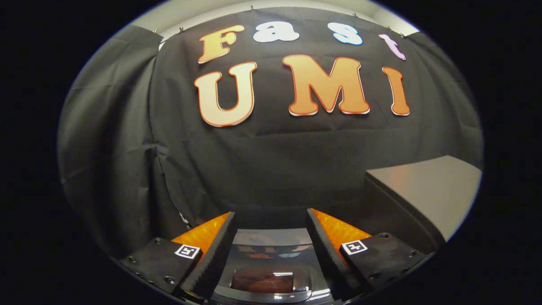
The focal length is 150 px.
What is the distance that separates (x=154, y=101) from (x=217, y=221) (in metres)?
0.833

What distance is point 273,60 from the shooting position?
0.545 metres

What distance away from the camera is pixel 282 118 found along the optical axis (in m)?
0.595

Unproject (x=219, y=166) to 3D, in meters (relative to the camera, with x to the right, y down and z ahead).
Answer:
(-0.254, 0.082, 0.702)

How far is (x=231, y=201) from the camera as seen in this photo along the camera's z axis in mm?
742

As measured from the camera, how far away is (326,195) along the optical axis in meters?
0.655

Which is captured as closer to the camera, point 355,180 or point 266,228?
point 355,180

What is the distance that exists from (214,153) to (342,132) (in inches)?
23.98

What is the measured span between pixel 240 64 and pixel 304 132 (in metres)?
0.468

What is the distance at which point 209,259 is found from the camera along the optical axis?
0.061 meters

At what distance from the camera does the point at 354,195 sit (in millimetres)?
636

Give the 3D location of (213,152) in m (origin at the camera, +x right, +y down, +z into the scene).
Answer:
(-0.283, 0.002, 0.691)

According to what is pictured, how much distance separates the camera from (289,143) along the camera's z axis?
0.620 metres

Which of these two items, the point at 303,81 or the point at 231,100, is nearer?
the point at 303,81

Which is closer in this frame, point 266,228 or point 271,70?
point 271,70

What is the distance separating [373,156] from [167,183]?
1.057m

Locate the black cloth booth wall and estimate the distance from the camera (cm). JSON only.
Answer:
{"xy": [266, 167], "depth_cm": 66.0}

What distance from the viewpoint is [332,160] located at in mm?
611
